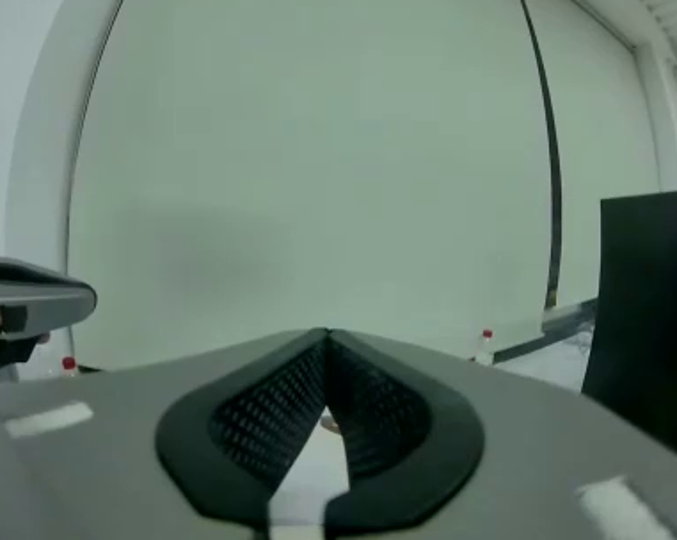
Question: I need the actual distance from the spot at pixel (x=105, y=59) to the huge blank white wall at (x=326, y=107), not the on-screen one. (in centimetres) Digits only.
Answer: 70.1

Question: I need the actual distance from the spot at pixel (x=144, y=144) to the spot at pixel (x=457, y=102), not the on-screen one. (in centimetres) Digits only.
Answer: 98.4

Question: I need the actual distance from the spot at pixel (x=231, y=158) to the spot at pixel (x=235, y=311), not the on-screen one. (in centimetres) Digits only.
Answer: 40.8

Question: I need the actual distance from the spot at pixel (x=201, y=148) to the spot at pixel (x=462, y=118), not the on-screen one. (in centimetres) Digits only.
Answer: 83.1

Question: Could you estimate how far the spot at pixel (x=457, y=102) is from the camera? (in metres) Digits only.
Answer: 0.748

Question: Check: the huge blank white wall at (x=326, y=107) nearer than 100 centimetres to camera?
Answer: yes

